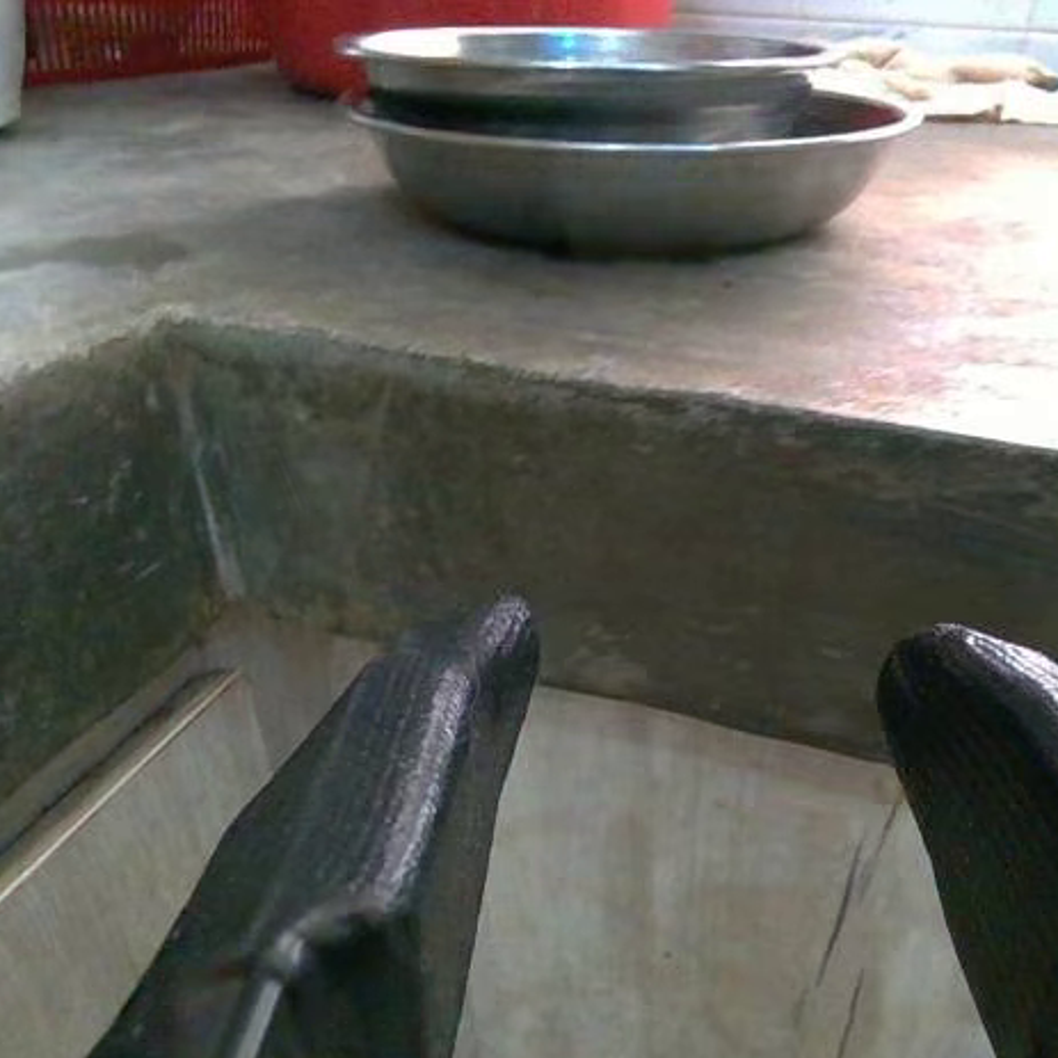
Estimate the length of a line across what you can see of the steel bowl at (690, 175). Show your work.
True size ≈ 12.5 cm
Edge pixels: (401, 187), (874, 168)
Size in pixels = √((874 − 401)² + (187 − 168)²) = 473 px
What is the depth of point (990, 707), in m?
0.082
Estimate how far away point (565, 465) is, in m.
0.182
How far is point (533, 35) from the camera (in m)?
0.315
